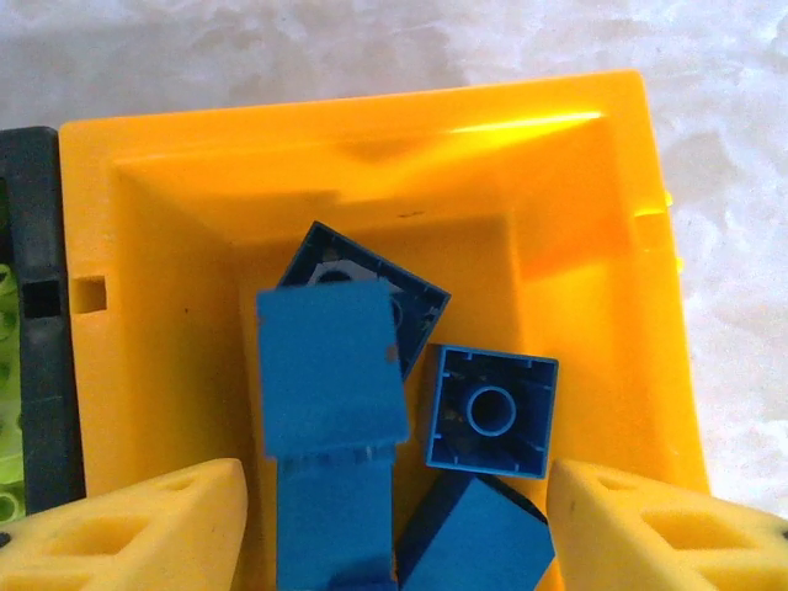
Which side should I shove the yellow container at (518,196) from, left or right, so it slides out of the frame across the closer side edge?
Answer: left
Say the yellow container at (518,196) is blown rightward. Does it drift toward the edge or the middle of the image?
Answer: the edge
